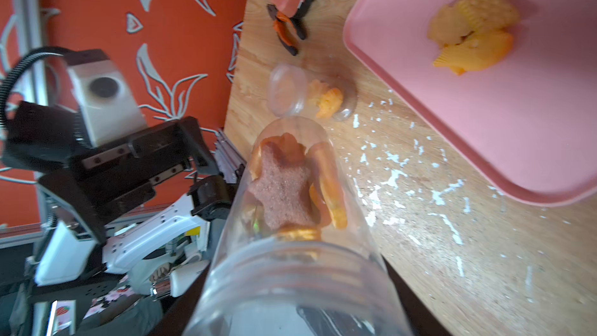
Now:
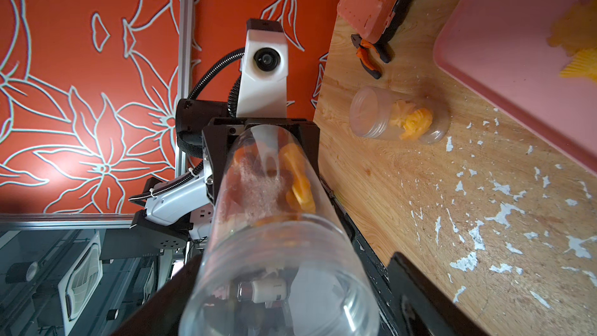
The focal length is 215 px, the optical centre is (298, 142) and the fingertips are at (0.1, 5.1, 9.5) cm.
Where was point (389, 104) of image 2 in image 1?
[305, 84]
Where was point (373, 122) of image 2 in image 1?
[290, 102]
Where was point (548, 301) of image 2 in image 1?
[419, 240]
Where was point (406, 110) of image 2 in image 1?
[321, 90]
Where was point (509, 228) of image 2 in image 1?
[397, 189]
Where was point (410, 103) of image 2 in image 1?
[324, 83]
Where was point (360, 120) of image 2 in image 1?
[277, 100]
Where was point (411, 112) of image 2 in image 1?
[325, 91]
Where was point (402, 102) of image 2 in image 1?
[317, 82]
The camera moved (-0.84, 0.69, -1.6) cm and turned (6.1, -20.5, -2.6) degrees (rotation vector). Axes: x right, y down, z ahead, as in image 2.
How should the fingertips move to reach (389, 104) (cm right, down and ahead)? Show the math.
Match in image 1: (305, 84)
Lens distortion: small
With the camera's turn undone = (305, 84) rotated by (-6.1, 20.5, 2.6) degrees = (388, 107)
Shift in y = 107 - 104 = 3 px, too small to triangulate
Estimated depth: about 26.2 cm
Right of the camera: about 11.1 cm
Down from the camera: about -4.3 cm
Offset = (right, down, depth) - fingertips = (11.1, -4.3, 26.2) - (0.1, 5.1, 9.5) = (11.0, -9.4, 16.7) cm
Between the fingers? no
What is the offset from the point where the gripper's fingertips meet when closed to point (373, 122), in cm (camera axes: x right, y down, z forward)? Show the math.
Match in image 1: (290, 102)
Lens distortion: small
With the camera's turn undone = (290, 102) rotated by (-6.1, 20.5, 2.6) degrees = (370, 126)
Shift in y = 126 - 122 = 4 px, too small to triangulate
Estimated depth: about 26.7 cm
Right of the camera: about 9.3 cm
Down from the camera: about -2.3 cm
Offset = (right, down, depth) - fingertips = (9.3, -2.3, 26.7) - (0.1, 5.1, 9.5) = (9.2, -7.4, 17.2) cm
Between the fingers? no
